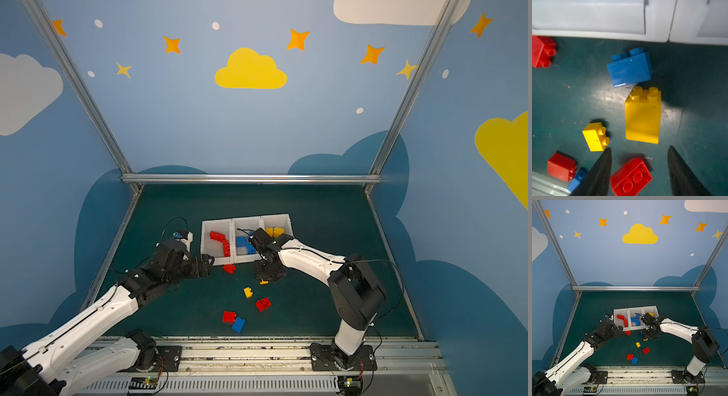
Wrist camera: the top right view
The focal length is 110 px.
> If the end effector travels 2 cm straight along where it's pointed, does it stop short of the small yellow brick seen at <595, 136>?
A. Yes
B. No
A. Yes
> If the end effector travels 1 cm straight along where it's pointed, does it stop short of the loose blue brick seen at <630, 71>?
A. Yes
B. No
A. Yes
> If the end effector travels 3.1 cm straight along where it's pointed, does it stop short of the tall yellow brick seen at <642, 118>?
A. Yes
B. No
B. No
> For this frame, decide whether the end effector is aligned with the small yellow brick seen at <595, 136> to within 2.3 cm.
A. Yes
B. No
B. No
